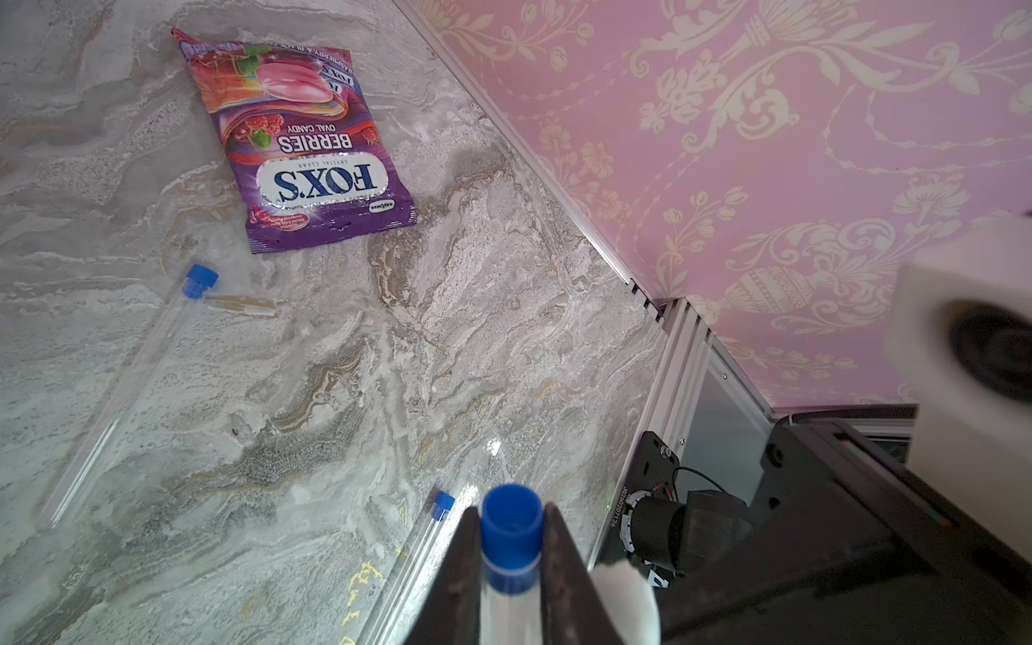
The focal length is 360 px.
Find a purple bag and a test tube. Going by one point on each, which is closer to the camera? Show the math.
Purple bag: at (320, 186), depth ≈ 28.8 cm
Test tube: at (120, 397), depth ≈ 22.8 cm
Comparison: 22.8 < 28.8
Closer to the camera: test tube
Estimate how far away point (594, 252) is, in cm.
48.5
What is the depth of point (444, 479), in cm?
32.5
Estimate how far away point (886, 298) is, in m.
0.426
